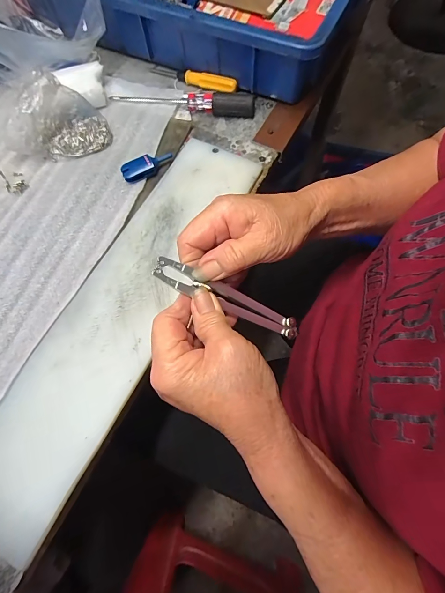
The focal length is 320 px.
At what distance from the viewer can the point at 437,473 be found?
15.1 cm

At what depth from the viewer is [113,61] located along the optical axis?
17.27 inches

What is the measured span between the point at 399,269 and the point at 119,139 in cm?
33.1

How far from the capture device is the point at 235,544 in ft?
2.413

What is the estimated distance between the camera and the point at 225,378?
0.175 meters

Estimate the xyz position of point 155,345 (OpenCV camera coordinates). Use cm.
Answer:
(-4.0, 2.9, 19.0)

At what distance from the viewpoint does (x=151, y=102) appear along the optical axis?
1.277ft

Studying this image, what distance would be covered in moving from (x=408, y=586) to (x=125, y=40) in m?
0.585

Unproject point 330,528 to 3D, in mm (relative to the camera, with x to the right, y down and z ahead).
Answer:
(58, 124, 170)

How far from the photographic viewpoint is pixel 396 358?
0.626 feet

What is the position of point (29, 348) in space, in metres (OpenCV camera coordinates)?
(-0.167, 0.045, 0.275)

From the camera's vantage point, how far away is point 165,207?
328mm

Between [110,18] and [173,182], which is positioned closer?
[173,182]

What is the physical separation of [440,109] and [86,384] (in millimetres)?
1842

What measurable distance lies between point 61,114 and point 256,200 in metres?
0.285

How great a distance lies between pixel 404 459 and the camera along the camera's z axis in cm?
16.8

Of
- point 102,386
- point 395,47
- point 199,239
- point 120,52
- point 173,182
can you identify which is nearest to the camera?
point 199,239

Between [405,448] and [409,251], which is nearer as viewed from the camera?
[405,448]

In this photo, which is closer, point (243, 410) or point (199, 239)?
point (243, 410)

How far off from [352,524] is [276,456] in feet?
0.194

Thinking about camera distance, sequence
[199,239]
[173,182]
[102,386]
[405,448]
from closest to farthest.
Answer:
1. [405,448]
2. [199,239]
3. [102,386]
4. [173,182]

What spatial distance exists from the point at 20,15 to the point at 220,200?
1.481 feet

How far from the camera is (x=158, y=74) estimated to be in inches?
16.76
